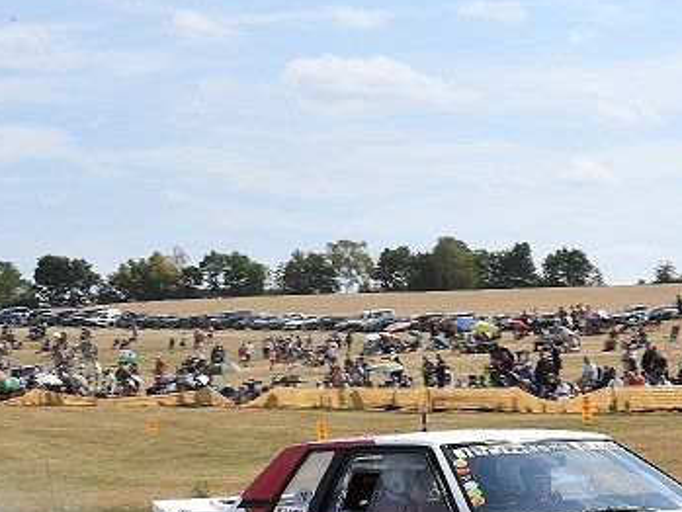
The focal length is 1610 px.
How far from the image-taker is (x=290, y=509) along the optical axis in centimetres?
942

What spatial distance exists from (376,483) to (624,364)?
3198cm

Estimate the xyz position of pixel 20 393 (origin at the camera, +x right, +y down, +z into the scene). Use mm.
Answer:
(-10141, 4394, 51800)

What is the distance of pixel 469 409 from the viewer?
37.1 metres

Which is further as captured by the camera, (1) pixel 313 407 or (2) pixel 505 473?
(1) pixel 313 407

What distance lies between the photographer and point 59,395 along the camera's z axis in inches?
1937

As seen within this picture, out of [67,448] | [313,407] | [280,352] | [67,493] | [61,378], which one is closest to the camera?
[67,493]

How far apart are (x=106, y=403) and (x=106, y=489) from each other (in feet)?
67.5

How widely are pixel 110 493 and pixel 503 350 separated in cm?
1710

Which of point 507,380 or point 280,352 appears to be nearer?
point 507,380

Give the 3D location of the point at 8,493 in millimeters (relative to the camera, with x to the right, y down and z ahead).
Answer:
(-5653, 4059, 27767)

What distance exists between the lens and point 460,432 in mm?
9030

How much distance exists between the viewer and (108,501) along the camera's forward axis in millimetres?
24156

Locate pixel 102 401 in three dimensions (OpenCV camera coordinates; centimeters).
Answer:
(-703, 432, 4804)

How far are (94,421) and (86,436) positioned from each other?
375 cm

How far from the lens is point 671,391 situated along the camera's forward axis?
3384cm

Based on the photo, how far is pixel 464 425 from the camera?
33.2m

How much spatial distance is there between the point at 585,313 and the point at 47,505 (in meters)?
49.8

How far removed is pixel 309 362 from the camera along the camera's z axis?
6662 cm

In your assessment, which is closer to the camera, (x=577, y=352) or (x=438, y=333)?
(x=577, y=352)

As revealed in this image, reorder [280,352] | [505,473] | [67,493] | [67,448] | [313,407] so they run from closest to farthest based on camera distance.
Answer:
1. [505,473]
2. [67,493]
3. [67,448]
4. [313,407]
5. [280,352]

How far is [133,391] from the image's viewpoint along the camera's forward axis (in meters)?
50.5

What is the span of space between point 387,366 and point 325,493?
3929 cm
